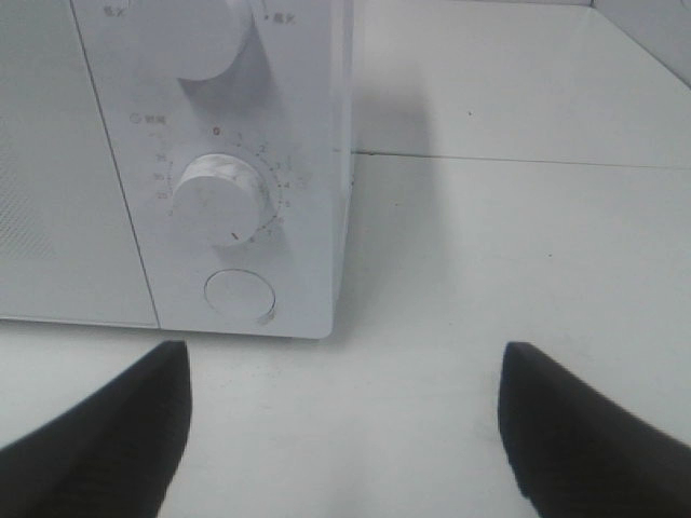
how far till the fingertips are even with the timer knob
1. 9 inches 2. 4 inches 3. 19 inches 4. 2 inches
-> 2. 4 inches
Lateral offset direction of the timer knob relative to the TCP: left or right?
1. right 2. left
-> 2. left
